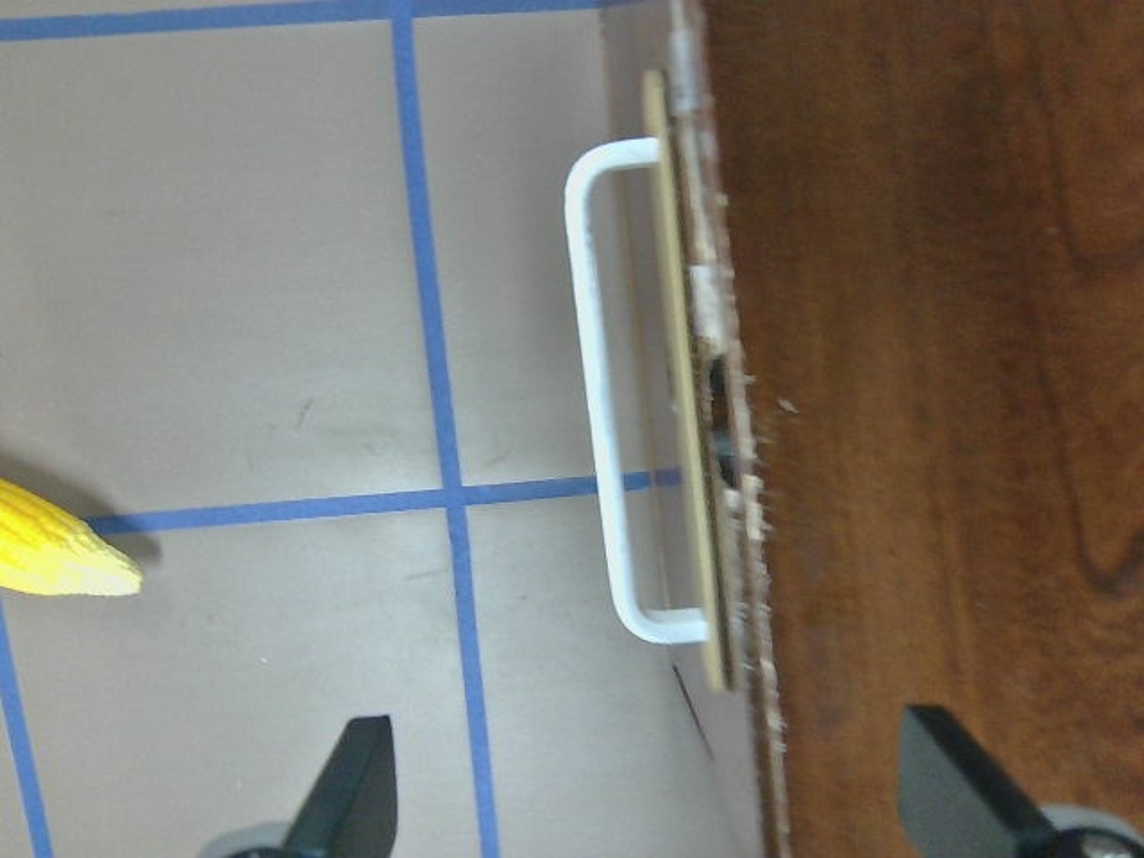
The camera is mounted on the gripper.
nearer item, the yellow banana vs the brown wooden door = The brown wooden door
